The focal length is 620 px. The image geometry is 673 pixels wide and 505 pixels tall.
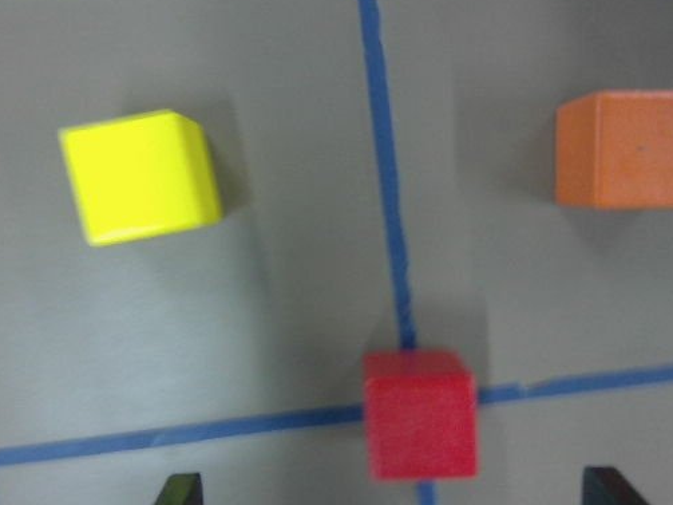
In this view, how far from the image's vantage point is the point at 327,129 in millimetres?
325

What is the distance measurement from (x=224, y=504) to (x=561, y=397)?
20.0cm

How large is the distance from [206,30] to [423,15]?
0.111 m

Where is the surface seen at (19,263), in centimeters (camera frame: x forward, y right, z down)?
(33.6, -17.1, 0.6)

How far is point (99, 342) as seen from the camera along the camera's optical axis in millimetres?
342

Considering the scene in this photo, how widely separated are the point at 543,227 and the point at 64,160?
0.838ft

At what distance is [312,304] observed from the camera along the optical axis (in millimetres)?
338

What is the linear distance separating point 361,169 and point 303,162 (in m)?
0.031

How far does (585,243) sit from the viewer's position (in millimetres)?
330

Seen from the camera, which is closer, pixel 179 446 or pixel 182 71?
pixel 182 71

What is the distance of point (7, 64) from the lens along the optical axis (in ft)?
1.059

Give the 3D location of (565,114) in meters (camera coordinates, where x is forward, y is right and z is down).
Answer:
(0.309, 0.114, -0.068)

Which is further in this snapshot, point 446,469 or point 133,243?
point 133,243

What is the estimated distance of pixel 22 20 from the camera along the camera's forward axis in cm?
32.0

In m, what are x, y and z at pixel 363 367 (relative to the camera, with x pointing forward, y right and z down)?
(0.341, 0.015, 0.064)

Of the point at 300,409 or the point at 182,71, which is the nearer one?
the point at 182,71

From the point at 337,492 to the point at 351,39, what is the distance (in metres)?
0.248

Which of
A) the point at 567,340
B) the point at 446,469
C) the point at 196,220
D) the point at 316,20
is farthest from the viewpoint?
the point at 567,340

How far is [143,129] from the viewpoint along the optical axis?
26.7 centimetres

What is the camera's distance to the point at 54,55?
322 mm

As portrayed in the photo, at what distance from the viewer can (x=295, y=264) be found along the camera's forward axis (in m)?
0.335

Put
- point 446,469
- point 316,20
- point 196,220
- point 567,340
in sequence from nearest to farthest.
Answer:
point 196,220
point 446,469
point 316,20
point 567,340

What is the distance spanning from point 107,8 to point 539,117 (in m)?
0.228
